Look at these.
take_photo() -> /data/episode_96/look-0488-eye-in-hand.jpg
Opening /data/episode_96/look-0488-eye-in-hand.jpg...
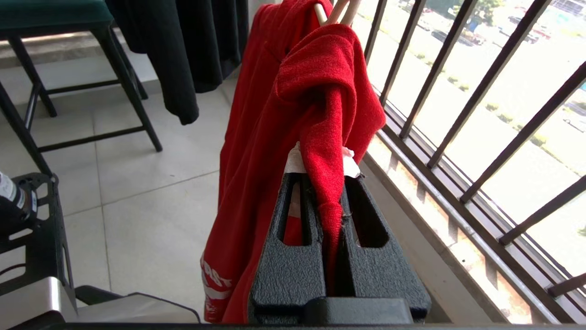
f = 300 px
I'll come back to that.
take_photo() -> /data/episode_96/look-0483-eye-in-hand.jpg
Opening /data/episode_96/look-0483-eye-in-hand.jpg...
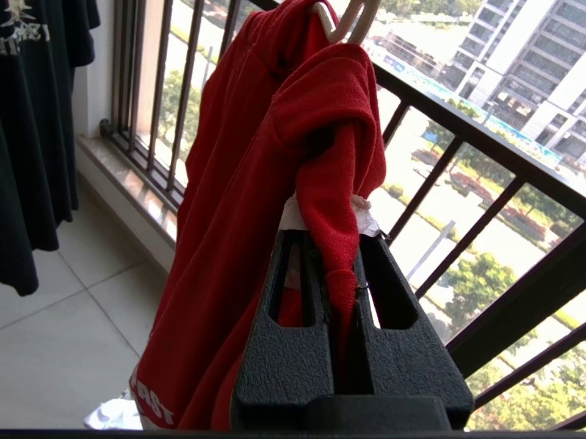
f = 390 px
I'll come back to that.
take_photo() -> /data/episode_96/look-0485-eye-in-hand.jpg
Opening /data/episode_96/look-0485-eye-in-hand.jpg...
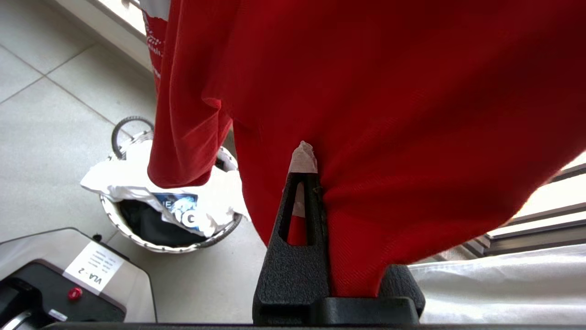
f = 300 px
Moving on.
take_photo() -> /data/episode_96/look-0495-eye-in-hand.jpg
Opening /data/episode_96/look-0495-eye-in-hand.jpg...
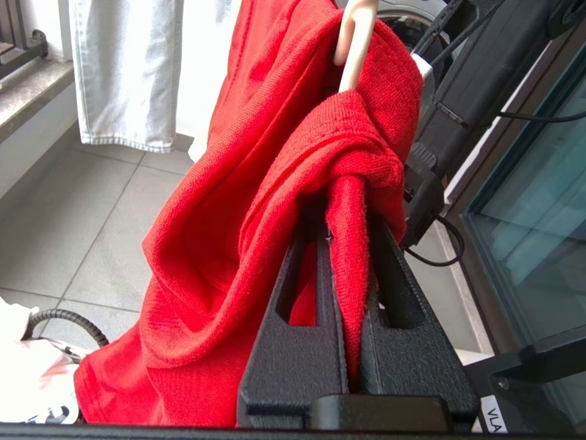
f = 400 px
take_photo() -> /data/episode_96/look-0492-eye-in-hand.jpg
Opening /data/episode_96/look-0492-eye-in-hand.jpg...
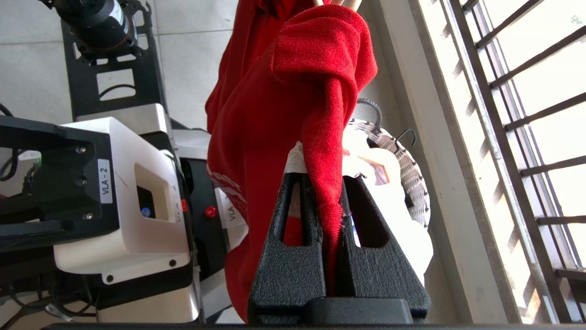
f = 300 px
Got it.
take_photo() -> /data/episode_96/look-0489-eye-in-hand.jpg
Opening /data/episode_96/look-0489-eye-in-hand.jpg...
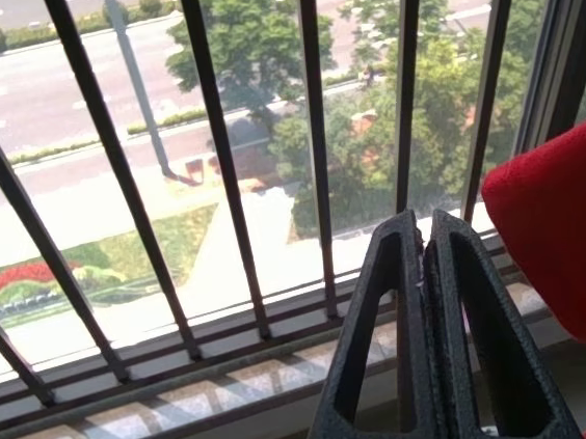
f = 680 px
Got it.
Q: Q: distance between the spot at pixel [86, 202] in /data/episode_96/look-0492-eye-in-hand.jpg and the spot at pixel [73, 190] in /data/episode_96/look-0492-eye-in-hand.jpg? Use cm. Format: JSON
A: {"result_cm": 1.5}
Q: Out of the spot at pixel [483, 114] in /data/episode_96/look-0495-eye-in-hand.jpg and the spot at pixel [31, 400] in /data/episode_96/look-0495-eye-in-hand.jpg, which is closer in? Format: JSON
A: {"result": "spot at pixel [483, 114] in /data/episode_96/look-0495-eye-in-hand.jpg"}
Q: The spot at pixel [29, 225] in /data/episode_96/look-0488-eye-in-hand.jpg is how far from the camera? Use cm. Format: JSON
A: {"result_cm": 53.7}
